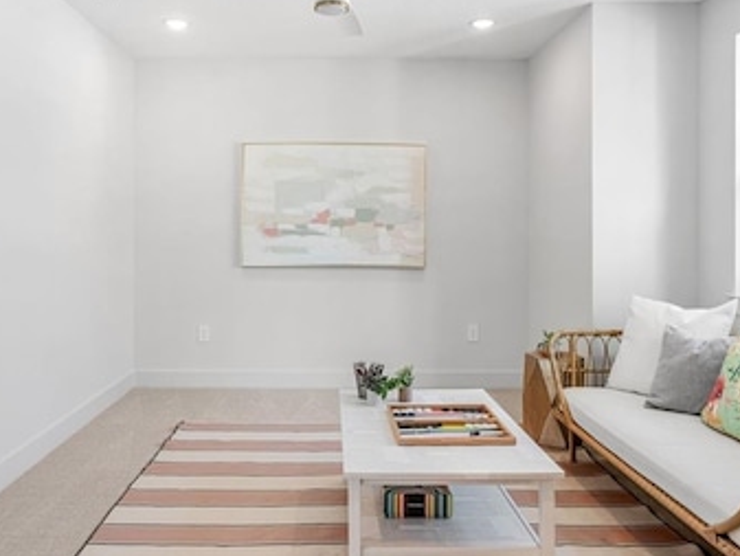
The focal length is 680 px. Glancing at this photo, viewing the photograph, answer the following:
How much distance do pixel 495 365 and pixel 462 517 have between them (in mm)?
2760

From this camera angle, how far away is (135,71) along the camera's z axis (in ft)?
15.9

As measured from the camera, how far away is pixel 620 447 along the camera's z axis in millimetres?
2775

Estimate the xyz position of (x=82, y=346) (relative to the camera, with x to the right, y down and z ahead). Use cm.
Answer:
(-173, 40, 401)

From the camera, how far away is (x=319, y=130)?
16.2 feet

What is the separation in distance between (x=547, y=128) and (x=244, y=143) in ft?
7.02

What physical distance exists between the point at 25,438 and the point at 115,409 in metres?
1.11

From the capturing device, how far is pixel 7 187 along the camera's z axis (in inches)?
120

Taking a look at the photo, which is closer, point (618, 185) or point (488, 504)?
point (488, 504)

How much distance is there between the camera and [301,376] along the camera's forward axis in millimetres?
5072

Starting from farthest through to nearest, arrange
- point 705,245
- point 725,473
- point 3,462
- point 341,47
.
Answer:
point 341,47 → point 705,245 → point 3,462 → point 725,473

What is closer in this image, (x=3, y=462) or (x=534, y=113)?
(x=3, y=462)

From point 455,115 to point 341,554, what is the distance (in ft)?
11.3

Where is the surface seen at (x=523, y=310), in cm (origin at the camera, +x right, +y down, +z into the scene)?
(113, 24, 514)

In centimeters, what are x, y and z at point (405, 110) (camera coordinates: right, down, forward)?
(25, -124, 499)

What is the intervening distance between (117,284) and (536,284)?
2.94 meters

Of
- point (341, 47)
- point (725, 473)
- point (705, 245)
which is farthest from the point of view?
point (341, 47)

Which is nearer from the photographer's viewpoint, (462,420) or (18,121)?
(462,420)

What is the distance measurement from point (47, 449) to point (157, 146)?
2.34 meters

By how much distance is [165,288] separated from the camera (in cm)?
500

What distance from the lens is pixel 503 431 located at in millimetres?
2518

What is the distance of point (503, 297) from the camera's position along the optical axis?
5133 millimetres

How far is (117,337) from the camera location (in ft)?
15.2
